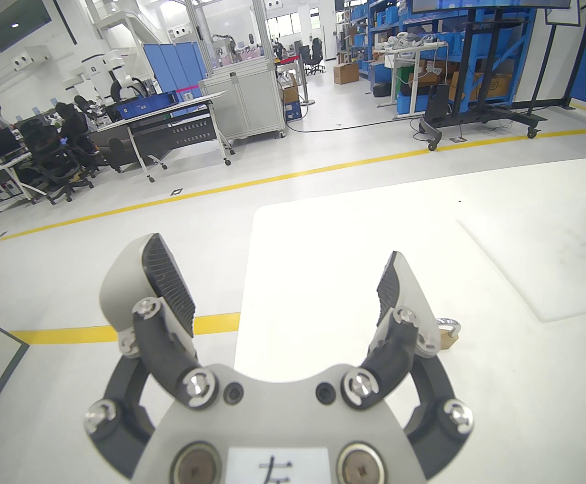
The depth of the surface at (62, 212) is 2.85 meters.
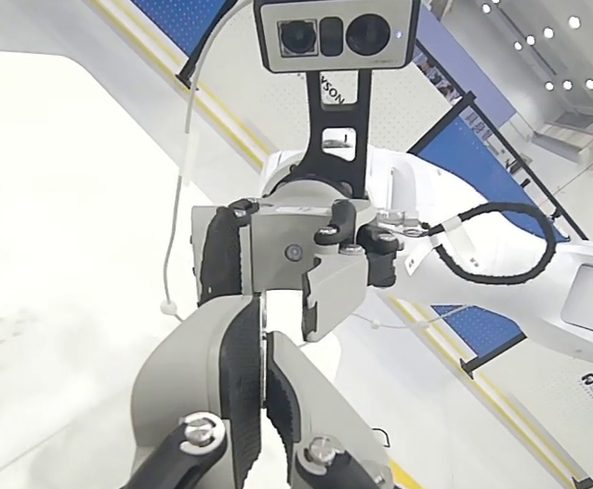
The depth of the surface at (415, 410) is 2.46 meters.
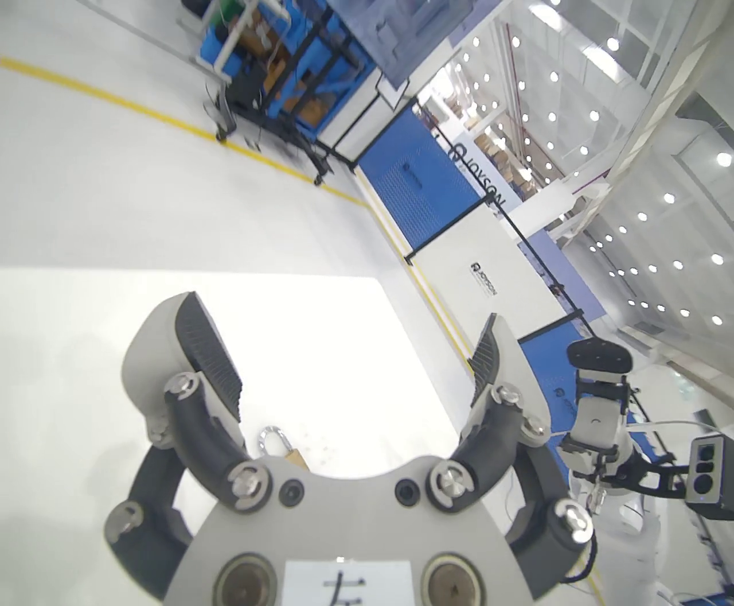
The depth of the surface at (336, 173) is 3.23 meters.
